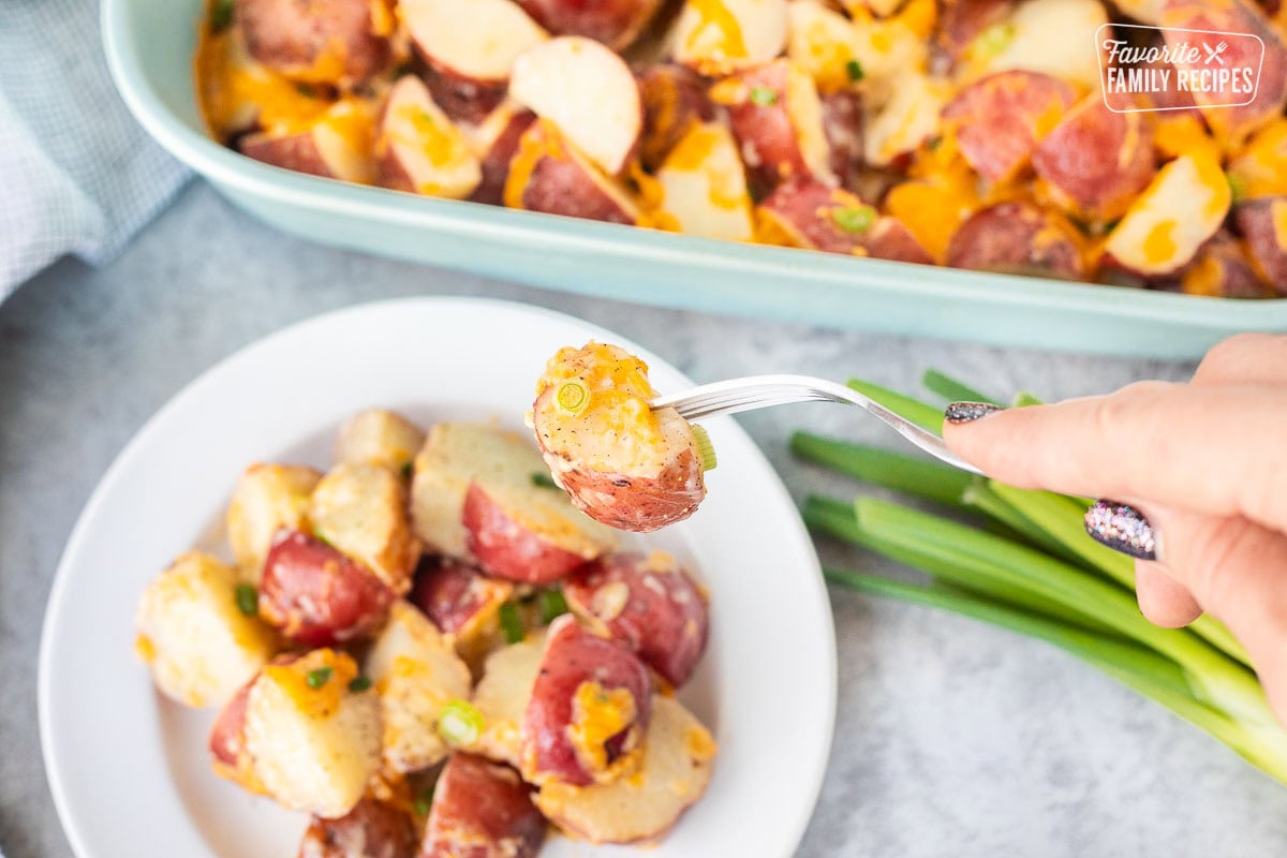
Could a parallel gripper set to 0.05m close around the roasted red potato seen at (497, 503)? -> Yes.
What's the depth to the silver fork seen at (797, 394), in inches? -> 14.7in.
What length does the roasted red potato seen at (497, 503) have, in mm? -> 54mm.
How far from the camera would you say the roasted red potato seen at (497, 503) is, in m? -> 0.454m.
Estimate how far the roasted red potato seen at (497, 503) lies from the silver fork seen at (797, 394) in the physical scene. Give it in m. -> 0.112m.
